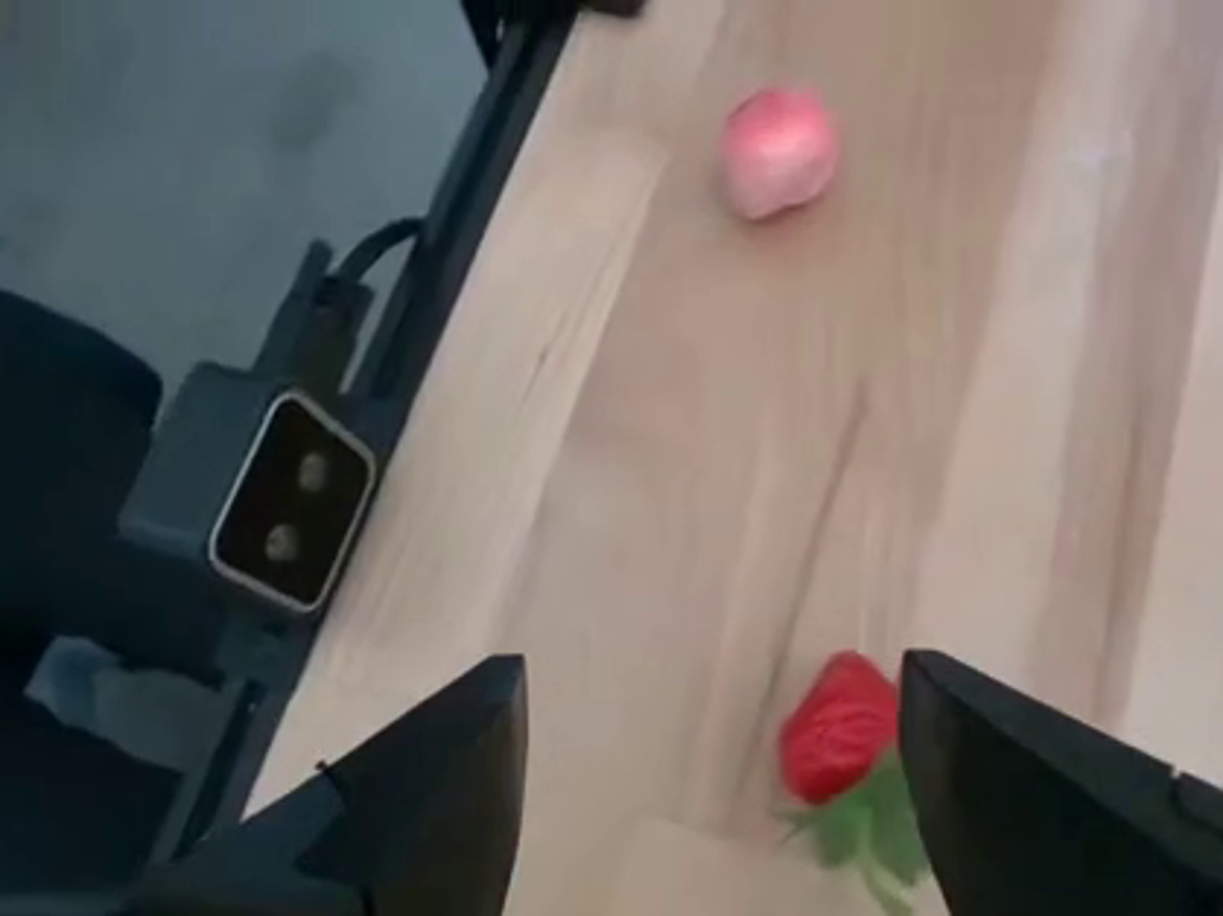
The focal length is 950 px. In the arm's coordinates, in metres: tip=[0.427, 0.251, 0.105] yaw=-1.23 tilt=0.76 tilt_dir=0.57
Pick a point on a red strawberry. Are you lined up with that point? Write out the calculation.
Red strawberry: at (839, 730)
Where the gripper would land if lowered straight down: (771, 790)
Gap right in the picture ≈ 0.015 m
Gap up in the picture ≈ 0.007 m
Picture right, in the arm's axes = (cos(yaw), sin(yaw)) = (cos(-1.23), sin(-1.23)) = (0.334, -0.942)
Picture up, in the arm's axes = (-sin(yaw), cos(yaw)) = (0.942, 0.334)
Move = gap right × picture right + gap up × picture up = 0.015 × (0.334, -0.942) + 0.007 × (0.942, 0.334) = (0.012, -0.012) m
Goal = tip + move = (0.427, 0.251) + (0.012, -0.012) = (0.439, 0.239) m
Length of the move = √(0.012² + (-0.012)²) = 0.017 m
Lined up (within 0.02 m)? 0.017 < 0.02, so yes
